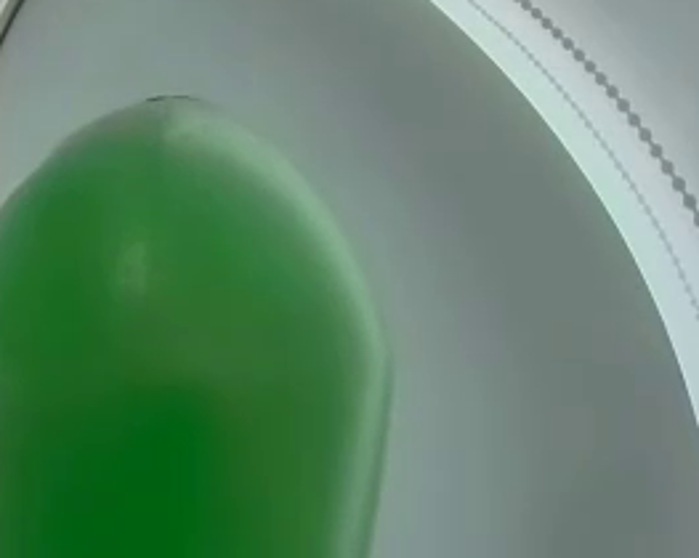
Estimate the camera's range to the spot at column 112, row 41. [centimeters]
38.0cm.
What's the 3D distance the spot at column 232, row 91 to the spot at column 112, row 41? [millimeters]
234mm.
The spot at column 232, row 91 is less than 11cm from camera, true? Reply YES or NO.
NO.
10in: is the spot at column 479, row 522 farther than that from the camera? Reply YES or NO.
NO.
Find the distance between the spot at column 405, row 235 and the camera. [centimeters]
20.0cm.
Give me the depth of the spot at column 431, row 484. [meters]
0.167m.
